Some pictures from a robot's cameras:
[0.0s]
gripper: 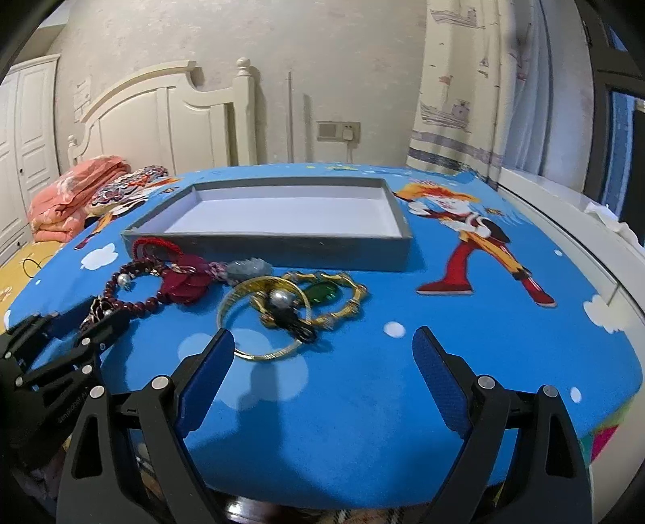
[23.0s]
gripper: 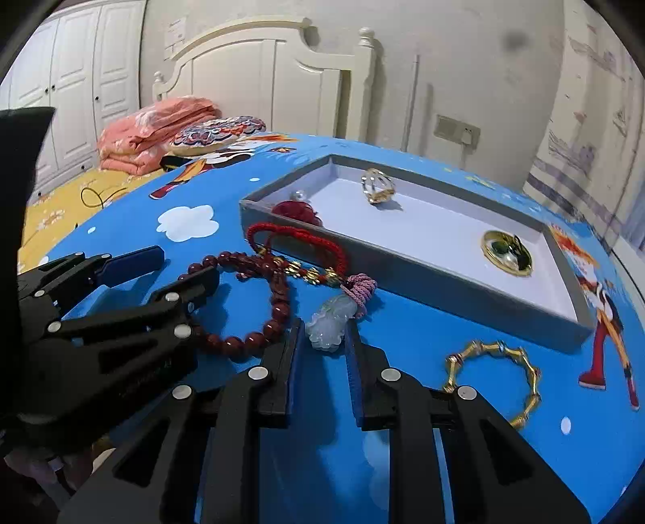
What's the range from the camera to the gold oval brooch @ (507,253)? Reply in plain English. The gold oval brooch @ (507,253) lies at roughly 19.0 cm from the camera.
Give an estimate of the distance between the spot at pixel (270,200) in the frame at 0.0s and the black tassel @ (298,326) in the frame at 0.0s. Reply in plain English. Taking depth into account, the spot at pixel (270,200) in the frame at 0.0s and the black tassel @ (298,326) in the frame at 0.0s are 24.2 cm apart.
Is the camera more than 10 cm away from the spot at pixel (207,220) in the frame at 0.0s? yes
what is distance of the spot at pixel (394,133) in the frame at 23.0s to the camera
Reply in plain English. The spot at pixel (394,133) in the frame at 23.0s has a depth from the camera of 85.6 cm.
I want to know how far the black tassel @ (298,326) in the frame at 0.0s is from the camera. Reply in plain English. Relative to the camera, the black tassel @ (298,326) in the frame at 0.0s sits at a depth of 13.6 cm.
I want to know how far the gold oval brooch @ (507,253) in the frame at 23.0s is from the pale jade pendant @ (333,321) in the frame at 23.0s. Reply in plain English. The straight-line distance between the gold oval brooch @ (507,253) in the frame at 23.0s and the pale jade pendant @ (333,321) in the frame at 23.0s is 18.6 cm.
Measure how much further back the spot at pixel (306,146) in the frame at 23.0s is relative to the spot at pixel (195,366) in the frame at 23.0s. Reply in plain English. The distance from the camera to the spot at pixel (306,146) in the frame at 23.0s exceeds that to the spot at pixel (195,366) in the frame at 23.0s by 33.7 cm.
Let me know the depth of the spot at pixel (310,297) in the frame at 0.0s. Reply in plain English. Relative to the camera, the spot at pixel (310,297) in the frame at 0.0s sits at a depth of 16.9 cm.
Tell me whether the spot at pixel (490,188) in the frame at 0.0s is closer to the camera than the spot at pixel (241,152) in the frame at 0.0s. yes
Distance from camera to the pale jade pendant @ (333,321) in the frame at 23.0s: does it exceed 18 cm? no
